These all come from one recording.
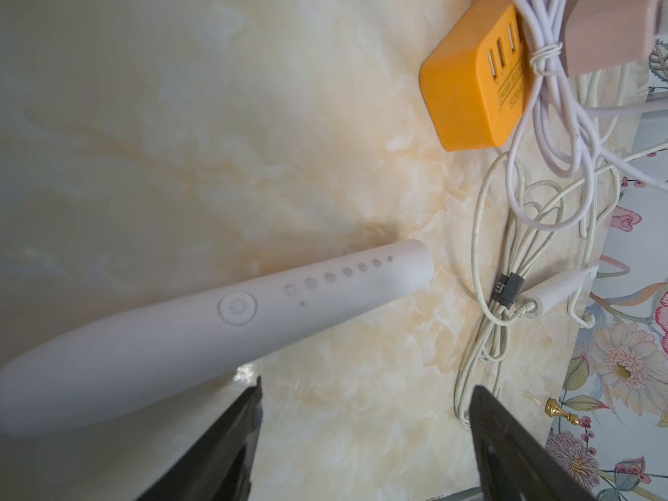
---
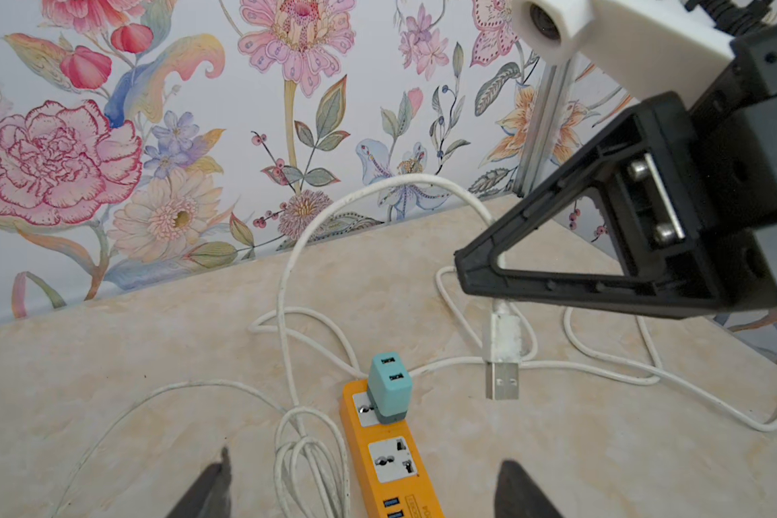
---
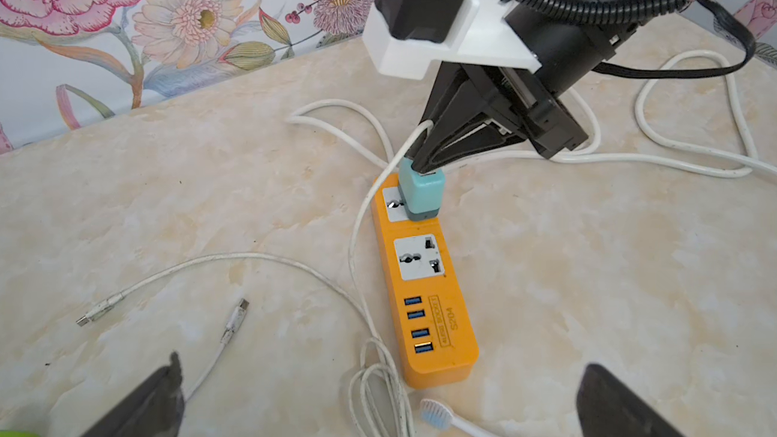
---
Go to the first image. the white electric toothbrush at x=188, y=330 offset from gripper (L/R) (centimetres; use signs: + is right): -4.8
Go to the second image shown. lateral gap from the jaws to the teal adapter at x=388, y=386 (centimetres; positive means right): 1.9
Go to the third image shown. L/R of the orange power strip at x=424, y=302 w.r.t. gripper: right
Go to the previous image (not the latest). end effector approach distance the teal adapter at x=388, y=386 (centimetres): 22.5
